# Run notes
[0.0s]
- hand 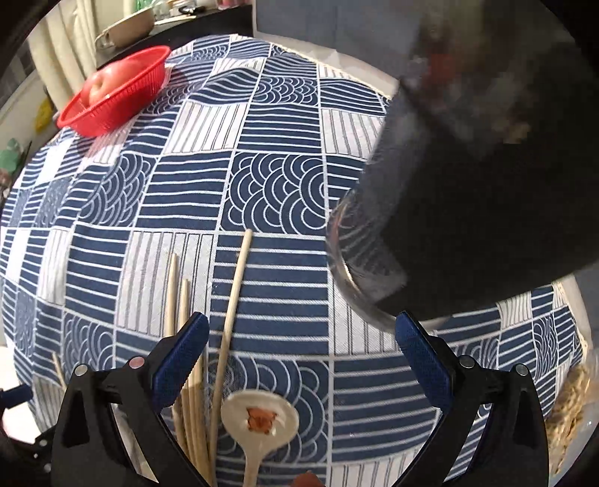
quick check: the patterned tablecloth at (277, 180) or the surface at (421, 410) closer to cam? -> the surface at (421, 410)
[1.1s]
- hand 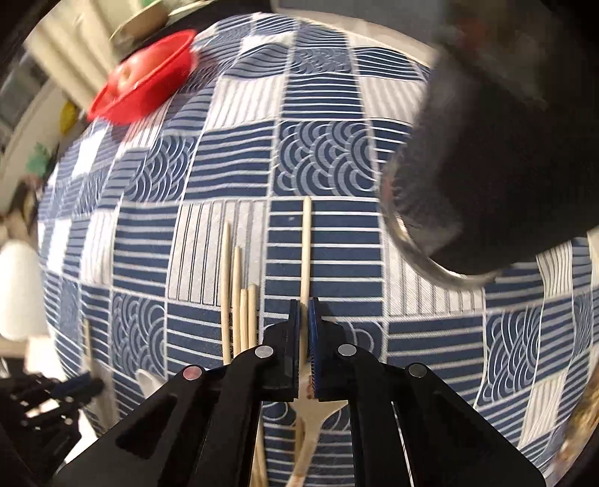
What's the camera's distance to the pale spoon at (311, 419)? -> around 10.6 cm
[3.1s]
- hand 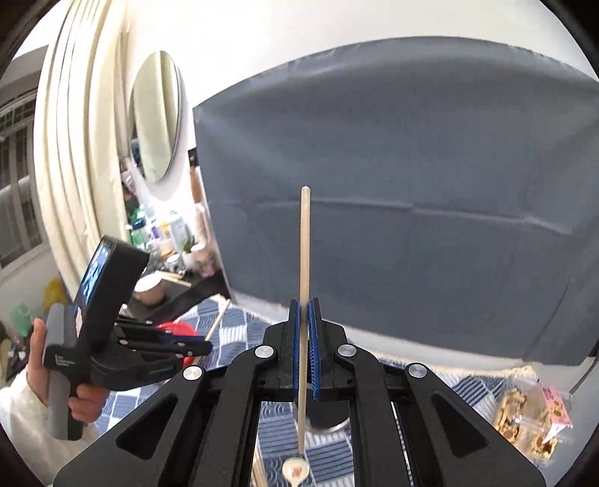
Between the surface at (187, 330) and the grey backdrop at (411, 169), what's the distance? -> around 60.0 cm
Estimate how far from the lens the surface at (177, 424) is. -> around 4.3 cm
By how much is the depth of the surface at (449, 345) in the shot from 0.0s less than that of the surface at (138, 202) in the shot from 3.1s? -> 88.9 cm
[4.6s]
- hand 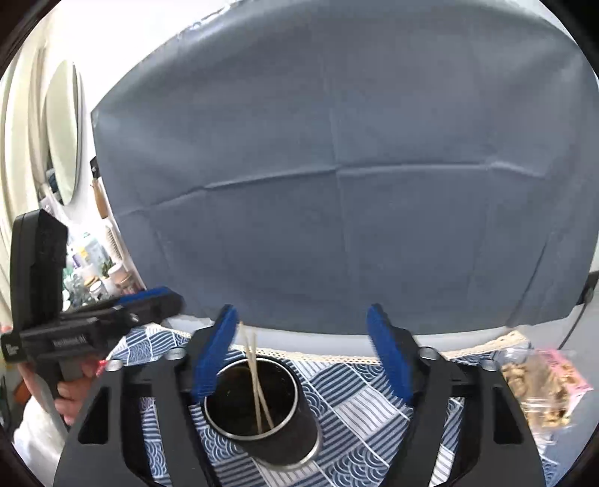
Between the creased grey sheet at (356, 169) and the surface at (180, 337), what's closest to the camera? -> the creased grey sheet at (356, 169)
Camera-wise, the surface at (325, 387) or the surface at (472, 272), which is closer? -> the surface at (472, 272)
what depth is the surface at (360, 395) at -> around 30.8 cm
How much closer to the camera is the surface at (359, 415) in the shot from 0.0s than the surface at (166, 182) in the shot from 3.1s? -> 67.6 cm
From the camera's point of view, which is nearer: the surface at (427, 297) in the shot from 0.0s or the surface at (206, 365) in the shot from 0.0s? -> the surface at (427, 297) in the shot from 0.0s
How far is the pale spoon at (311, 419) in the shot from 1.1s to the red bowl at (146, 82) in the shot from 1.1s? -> around 31.9 cm
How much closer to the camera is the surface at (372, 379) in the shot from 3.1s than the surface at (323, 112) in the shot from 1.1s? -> 10.2 cm
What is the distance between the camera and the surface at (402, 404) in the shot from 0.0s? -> around 11.1 cm
